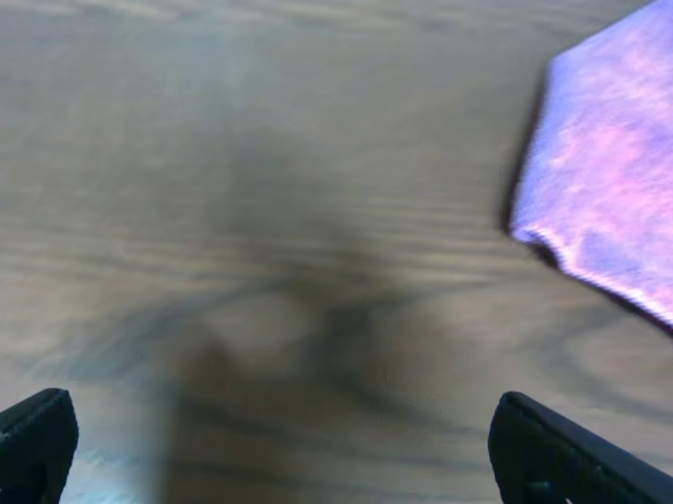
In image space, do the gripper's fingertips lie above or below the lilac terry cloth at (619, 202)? below
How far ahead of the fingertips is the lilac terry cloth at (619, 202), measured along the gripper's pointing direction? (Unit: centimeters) approx. 15.1 centimeters
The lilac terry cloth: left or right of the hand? right
